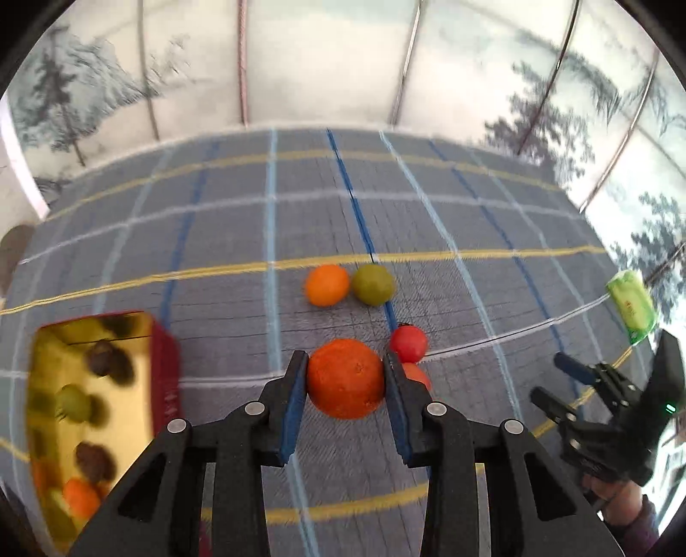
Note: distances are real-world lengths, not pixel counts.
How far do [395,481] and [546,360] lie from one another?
0.687ft

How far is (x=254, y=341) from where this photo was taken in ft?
0.669

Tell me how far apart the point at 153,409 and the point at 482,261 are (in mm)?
349

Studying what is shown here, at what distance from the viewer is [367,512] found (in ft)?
0.457

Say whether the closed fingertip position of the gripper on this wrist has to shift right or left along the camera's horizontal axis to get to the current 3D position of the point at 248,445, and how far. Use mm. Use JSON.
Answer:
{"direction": "left", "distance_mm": 25}

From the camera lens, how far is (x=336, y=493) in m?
0.147

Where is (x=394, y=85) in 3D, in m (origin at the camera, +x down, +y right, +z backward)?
(-0.638, 0.157, -0.628)

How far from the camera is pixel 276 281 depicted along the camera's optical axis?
237mm

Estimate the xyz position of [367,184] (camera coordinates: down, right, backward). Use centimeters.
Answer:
(-14.6, 3.2, -34.0)

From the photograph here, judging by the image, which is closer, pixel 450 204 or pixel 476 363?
pixel 476 363

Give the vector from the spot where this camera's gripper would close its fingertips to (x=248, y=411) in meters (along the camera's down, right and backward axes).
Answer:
(0.003, -0.029, 0.059)

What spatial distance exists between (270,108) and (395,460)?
0.887 meters

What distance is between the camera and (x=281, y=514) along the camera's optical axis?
5.22 inches

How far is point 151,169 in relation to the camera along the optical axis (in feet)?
1.080

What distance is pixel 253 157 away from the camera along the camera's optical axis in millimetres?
353

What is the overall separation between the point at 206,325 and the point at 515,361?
0.295 m

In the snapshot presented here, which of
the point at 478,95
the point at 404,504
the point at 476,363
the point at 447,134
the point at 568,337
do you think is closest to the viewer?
the point at 404,504

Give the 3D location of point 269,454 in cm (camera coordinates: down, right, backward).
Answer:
(4.5, -2.1, -6.1)

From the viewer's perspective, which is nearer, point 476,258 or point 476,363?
point 476,363

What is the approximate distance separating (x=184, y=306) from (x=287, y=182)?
0.206 m

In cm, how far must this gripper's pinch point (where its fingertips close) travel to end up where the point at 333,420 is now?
7.7

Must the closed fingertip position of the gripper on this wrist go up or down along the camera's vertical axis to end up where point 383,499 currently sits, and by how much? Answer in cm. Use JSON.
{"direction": "down", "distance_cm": 11.7}

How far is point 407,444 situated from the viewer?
6.4cm

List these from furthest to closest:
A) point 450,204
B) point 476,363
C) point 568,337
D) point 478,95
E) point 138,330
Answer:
point 478,95 > point 450,204 > point 568,337 > point 476,363 > point 138,330

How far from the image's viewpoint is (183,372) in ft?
0.588

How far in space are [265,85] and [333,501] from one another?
0.905 metres
